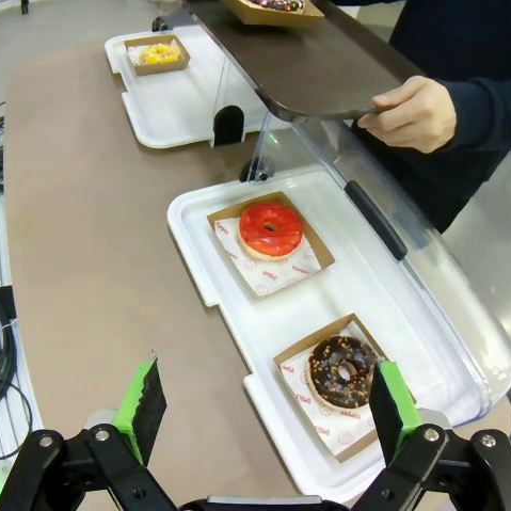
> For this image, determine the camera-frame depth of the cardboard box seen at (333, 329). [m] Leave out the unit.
0.467
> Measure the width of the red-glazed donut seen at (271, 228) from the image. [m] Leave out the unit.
0.087
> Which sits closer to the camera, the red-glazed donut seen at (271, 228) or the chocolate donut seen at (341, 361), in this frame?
chocolate donut
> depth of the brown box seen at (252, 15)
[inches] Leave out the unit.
17.0
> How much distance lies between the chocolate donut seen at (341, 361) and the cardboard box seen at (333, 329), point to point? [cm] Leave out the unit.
4.3
